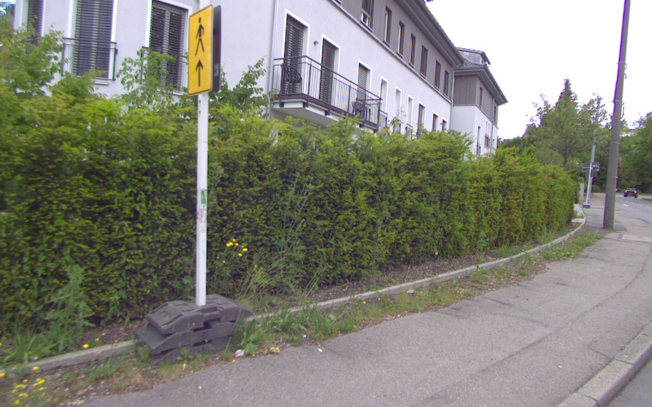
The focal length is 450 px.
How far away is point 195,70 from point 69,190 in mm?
1399

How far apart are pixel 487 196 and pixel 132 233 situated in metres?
6.64

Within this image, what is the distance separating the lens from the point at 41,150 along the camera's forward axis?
11.3 ft

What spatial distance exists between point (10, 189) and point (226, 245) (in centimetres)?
187

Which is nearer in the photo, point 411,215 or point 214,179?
point 214,179

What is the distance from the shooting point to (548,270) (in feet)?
25.5

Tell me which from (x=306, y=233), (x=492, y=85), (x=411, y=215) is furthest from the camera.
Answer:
(x=492, y=85)

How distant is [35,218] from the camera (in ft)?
11.2

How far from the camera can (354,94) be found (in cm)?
1682

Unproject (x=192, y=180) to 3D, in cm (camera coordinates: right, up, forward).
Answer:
(-131, 22, 440)

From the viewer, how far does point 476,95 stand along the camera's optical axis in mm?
34566

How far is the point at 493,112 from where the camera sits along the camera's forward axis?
1632 inches

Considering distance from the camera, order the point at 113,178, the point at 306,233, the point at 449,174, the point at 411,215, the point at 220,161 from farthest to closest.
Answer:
the point at 449,174 > the point at 411,215 > the point at 306,233 > the point at 220,161 > the point at 113,178

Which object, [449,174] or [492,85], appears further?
[492,85]

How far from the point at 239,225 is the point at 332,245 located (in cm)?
128

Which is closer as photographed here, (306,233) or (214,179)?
(214,179)

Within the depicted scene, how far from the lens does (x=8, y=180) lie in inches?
132

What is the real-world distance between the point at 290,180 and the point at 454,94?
32829 millimetres

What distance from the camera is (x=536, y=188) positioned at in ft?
35.1

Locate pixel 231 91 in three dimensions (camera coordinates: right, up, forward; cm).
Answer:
(-212, 242, 997)

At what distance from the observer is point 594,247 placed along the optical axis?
35.3 ft

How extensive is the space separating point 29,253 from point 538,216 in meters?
10.3

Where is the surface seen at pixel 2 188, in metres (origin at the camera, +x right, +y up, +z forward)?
(-2.44, 0.11, 3.30)
